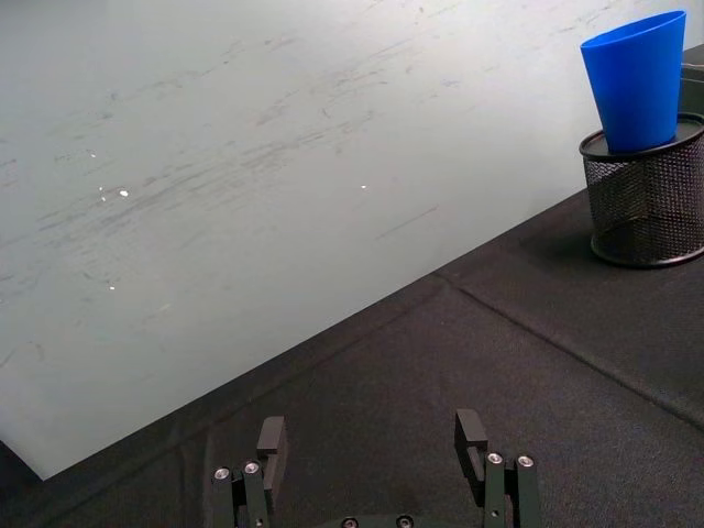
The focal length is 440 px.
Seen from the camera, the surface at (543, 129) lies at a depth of 75.6 cm.
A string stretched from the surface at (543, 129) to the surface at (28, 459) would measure 98.5 cm.
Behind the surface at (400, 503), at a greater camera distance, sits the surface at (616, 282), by 9.7 cm.
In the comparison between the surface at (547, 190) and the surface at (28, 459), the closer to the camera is the surface at (28, 459).
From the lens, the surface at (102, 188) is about 57.7 cm away.
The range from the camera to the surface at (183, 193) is 60.8 cm.
